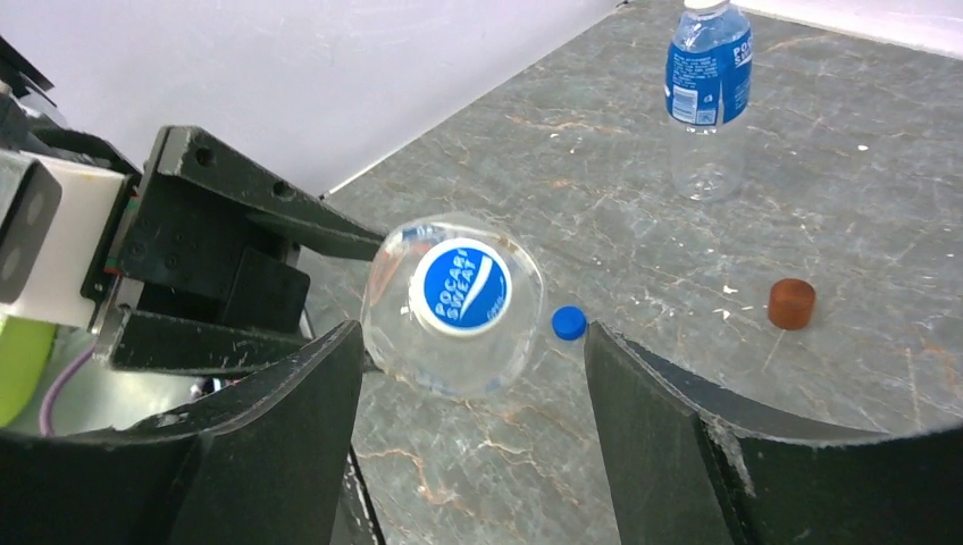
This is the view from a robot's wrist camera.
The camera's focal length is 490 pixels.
Q1. After rotating the image 180 degrees, does the blue-and-white cap at pixel x=459, y=294 appear to the left of the bottle at pixel x=710, y=50?
A1. no

Q2. If the blue-and-white cap at pixel x=459, y=294 were moved halfway toward the bottle at pixel x=710, y=50, would it then be right of the bottle at pixel x=710, y=50 in the camera's view?
A2. no

Q3. If a sonar at the camera pinged, whose echo would come back last, the blue cap at pixel x=570, y=323 or the blue-and-white cap at pixel x=459, y=294?
A3. the blue cap

